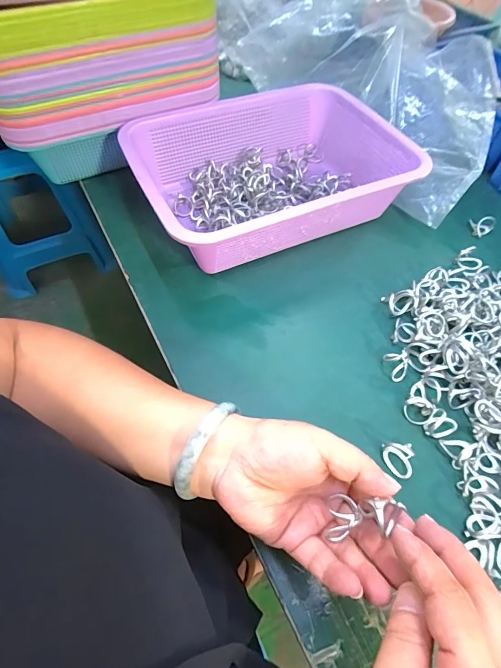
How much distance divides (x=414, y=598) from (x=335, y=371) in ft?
0.606

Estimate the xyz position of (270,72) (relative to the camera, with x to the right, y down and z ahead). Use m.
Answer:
(0.031, -0.409, 0.562)

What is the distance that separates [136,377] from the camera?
0.265 m

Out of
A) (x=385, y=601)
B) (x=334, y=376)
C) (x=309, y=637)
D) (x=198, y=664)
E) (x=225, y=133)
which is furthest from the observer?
(x=225, y=133)

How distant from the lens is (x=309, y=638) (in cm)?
23.2

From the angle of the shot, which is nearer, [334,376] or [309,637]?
[309,637]

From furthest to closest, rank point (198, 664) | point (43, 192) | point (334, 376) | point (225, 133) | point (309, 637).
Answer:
point (43, 192) → point (225, 133) → point (334, 376) → point (309, 637) → point (198, 664)

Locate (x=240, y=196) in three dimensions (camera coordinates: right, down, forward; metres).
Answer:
(-0.013, -0.171, 0.445)

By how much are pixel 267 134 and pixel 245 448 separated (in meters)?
0.439

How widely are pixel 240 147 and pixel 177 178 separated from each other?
96 millimetres

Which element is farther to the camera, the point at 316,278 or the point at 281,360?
the point at 316,278

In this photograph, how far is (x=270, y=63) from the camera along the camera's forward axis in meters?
0.562

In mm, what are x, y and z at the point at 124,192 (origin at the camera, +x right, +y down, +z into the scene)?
(-169, -191, 484)

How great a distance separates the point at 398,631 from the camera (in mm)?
171

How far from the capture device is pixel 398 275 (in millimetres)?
407

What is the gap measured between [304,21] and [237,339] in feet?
1.579

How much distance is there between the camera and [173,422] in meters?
0.235

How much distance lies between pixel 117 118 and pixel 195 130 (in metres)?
0.092

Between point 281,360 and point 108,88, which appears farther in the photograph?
point 108,88

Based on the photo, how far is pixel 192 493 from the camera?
0.231m

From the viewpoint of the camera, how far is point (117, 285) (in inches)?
54.30

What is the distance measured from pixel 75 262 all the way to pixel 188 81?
3.319 ft

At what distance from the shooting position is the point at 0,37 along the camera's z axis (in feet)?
1.031
